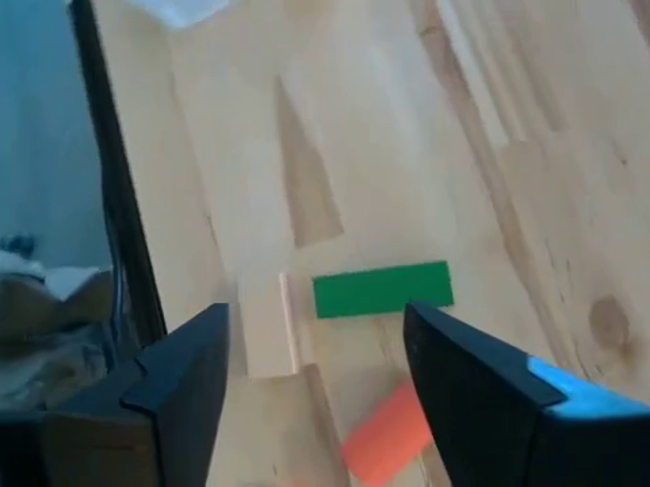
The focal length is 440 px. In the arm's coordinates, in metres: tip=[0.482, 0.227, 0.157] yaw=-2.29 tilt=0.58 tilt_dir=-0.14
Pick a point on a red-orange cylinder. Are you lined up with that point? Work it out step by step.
Red-orange cylinder: pixel (389, 432)
Where the gripper would land: (389, 306)
Error right in the picture ~ -0.001 m
Error up in the picture ~ -0.064 m
Picture right, in the arm's axes = (cos(yaw), sin(yaw)) = (cos(-2.29), sin(-2.29)) = (-0.659, -0.752)
Picture up, in the arm's axes = (-sin(yaw), cos(yaw)) = (0.752, -0.659)
Move = error right * picture right + error up * picture up = -0.001 * (-0.659, -0.752) + (-0.064) * (0.752, -0.659) = (-0.047, 0.043) m
Goal = tip + move = (0.482, 0.227) + (-0.047, 0.043) = (0.435, 0.270) m
Distance to move = sqrt((-0.047)**2 + 0.043**2) = 0.064 m
Lined up (within 0.02 m)? 0.064 >= 0.02, so no
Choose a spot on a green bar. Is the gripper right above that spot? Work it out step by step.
Green bar: pixel (382, 290)
Where the gripper would land: (389, 306)
Error right in the picture ~ -0.004 m
Error up in the picture ~ 0.009 m
Picture right, in the arm's axes = (cos(yaw), sin(yaw)) = (cos(-2.29), sin(-2.29)) = (-0.659, -0.752)
Picture up, in the arm's axes = (-sin(yaw), cos(yaw)) = (0.752, -0.659)
Move = error right * picture right + error up * picture up = -0.004 * (-0.659, -0.752) + 0.009 * (0.752, -0.659) = (0.009, -0.003) m
Goal = tip + move = (0.482, 0.227) + (0.009, -0.003) = (0.491, 0.224) m
Distance to move = sqrt(0.009**2 + (-0.003)**2) = 0.009 m
Lined up (within 0.02 m)? 0.009 < 0.02, so yes
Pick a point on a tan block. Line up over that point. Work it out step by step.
Tan block: pixel (268, 325)
Where the gripper would land: (389, 306)
Error right in the picture ~ -0.071 m
Error up in the picture ~ -0.012 m
Picture right, in the arm's axes = (cos(yaw), sin(yaw)) = (cos(-2.29), sin(-2.29)) = (-0.659, -0.752)
Picture up, in the arm's axes = (-sin(yaw), cos(yaw)) = (0.752, -0.659)
Move = error right * picture right + error up * picture up = -0.071 * (-0.659, -0.752) + (-0.012) * (0.752, -0.659) = (0.038, 0.061) m
Goal = tip + move = (0.482, 0.227) + (0.038, 0.061) = (0.520, 0.288) m
Distance to move = sqrt(0.038**2 + 0.061**2) = 0.072 m
Lined up before moving (within 0.02 m)? 0.072 >= 0.02, so no
